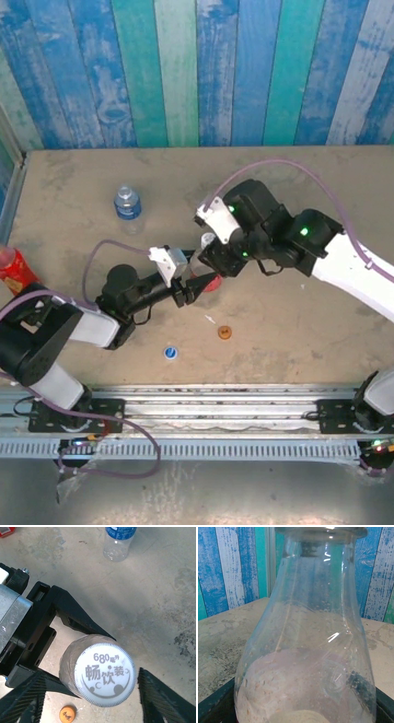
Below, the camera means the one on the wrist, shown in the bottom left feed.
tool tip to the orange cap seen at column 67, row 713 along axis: 11.4 cm
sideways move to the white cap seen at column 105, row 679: 0.7 cm right
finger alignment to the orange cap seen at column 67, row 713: 4.3 cm left, then 21.2 cm down
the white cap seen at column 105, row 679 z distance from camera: 7.7 cm
